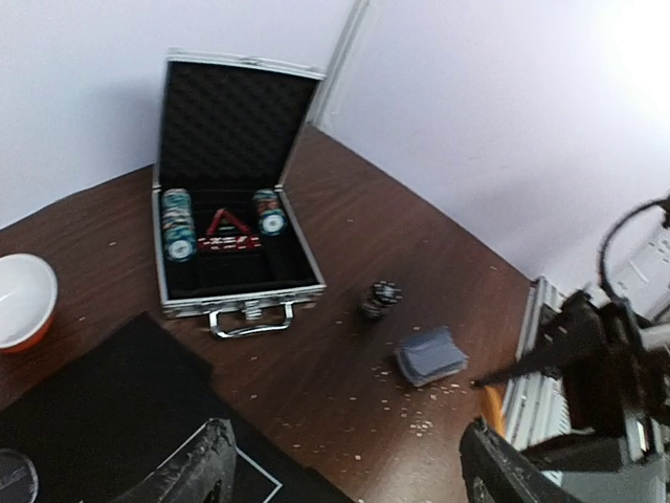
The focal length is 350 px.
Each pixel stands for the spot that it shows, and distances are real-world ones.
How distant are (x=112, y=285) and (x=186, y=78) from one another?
267mm

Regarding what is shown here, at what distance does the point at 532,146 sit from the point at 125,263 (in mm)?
778

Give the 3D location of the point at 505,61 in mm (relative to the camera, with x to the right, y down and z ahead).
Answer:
(336, -422, 607)

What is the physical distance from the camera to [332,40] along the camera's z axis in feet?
2.450

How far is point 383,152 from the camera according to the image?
867mm

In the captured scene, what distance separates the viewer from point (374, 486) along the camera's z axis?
326mm

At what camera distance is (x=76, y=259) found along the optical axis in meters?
0.366

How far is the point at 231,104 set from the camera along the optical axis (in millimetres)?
416

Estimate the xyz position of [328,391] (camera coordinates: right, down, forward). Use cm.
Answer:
(-2.0, 15.0, 39.0)

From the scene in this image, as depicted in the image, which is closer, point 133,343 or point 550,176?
point 133,343

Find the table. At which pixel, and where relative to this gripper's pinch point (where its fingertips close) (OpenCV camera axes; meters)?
[345, 241], offset (0.000, -0.087, 0.495)

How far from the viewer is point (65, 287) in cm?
33.5

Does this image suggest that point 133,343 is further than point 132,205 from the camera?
No

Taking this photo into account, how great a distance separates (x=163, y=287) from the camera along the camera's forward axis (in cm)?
36.1

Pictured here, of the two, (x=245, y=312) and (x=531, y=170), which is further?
(x=531, y=170)

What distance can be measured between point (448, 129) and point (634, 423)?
74.2 cm

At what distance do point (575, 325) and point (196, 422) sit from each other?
32.7 centimetres

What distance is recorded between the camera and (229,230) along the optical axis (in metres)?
0.489
